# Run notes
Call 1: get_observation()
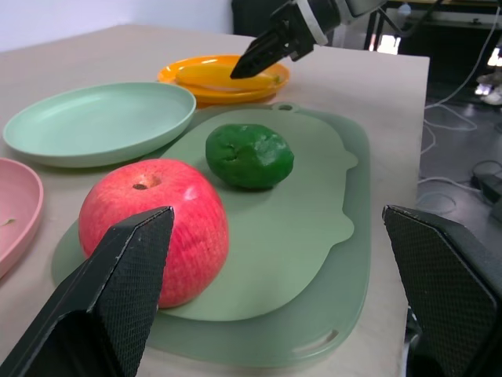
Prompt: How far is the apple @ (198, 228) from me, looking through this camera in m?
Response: 0.148 metres

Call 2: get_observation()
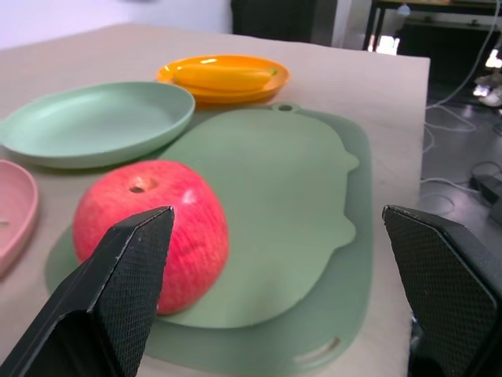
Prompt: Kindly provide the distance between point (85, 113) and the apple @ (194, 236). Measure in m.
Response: 0.302 metres

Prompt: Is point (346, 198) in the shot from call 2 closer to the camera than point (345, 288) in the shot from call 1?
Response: No

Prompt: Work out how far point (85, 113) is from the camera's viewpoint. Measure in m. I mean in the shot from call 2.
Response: 0.365 metres

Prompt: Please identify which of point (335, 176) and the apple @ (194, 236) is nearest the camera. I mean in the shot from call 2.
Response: The apple @ (194, 236)

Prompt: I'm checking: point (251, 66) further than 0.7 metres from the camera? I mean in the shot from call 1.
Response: No

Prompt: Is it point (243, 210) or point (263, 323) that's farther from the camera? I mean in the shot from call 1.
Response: Point (243, 210)

